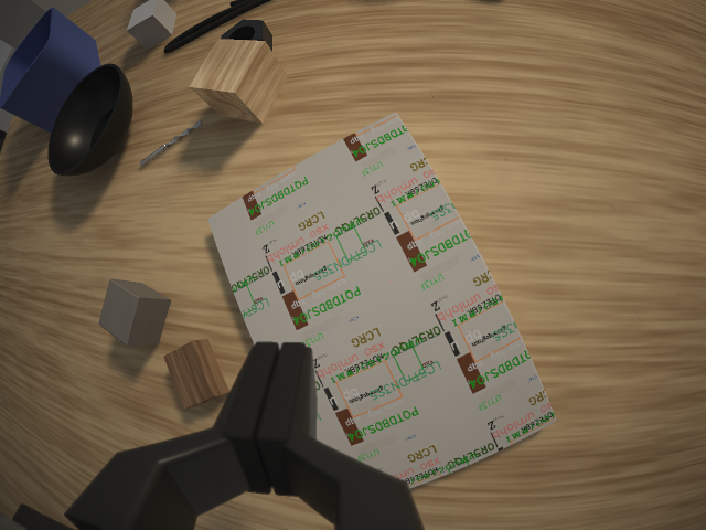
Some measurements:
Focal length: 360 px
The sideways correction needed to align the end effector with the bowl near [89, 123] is ten inches to the left.
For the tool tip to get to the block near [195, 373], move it three inches to the left, three inches down and four inches forward.
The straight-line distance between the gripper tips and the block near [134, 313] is seven inches.
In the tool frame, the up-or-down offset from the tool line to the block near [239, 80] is four inches up.
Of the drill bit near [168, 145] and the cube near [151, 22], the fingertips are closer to the drill bit.
